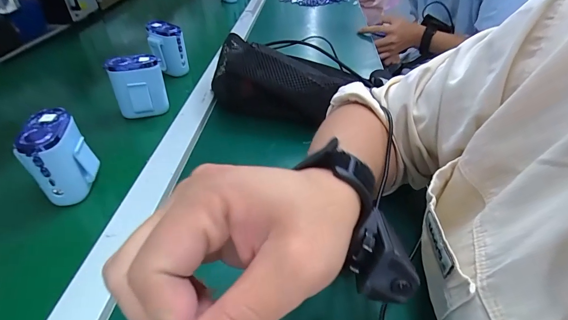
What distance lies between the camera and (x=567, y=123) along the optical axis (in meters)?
0.172

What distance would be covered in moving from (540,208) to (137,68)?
45.8 cm

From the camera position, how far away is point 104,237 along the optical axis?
0.307 metres

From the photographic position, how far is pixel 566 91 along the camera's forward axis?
169mm

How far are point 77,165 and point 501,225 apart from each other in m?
0.375

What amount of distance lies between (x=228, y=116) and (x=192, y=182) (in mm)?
393

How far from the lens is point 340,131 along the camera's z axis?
0.305 meters

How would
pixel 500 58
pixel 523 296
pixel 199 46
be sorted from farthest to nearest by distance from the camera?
pixel 199 46, pixel 500 58, pixel 523 296

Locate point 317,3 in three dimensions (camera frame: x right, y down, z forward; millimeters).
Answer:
(103, -485, 970)

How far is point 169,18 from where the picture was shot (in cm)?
116.8

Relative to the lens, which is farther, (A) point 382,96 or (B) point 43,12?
(B) point 43,12

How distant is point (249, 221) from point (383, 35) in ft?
2.547

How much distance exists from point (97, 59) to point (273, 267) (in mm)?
879

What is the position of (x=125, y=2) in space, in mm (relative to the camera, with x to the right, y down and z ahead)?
(-483, -479, 967)

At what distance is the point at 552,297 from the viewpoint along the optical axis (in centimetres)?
14.2

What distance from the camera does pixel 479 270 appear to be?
17.3cm

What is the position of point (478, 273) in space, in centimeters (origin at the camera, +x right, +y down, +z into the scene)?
(10.8, 6.3, 17.2)

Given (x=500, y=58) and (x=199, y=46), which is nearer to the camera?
(x=500, y=58)

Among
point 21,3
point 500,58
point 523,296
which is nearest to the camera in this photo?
point 523,296

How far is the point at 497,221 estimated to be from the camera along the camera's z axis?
0.589 ft

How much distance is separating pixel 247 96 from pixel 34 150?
27.1cm

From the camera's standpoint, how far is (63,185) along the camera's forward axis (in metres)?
0.329
